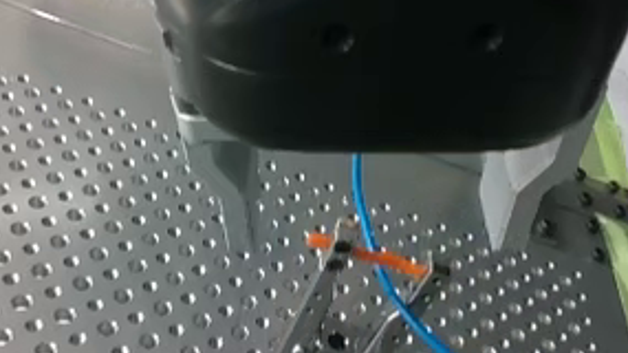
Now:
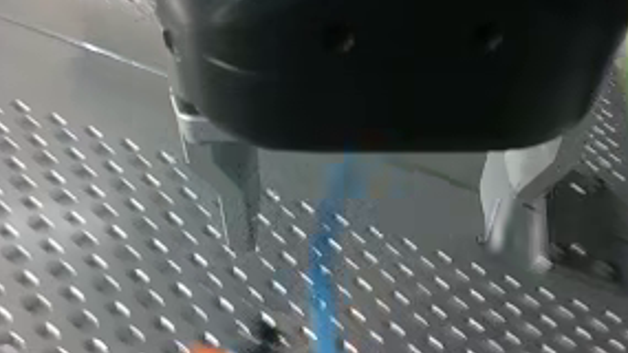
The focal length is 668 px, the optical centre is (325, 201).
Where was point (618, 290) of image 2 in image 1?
[556, 245]
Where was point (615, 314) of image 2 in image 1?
[554, 264]
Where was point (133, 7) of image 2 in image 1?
[132, 0]
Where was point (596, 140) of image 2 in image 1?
hidden
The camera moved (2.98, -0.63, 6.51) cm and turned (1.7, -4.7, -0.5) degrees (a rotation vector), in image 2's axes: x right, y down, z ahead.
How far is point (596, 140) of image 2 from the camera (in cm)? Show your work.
Match in image 1: hidden, so can't triangulate
Depth ~ 49.9 cm
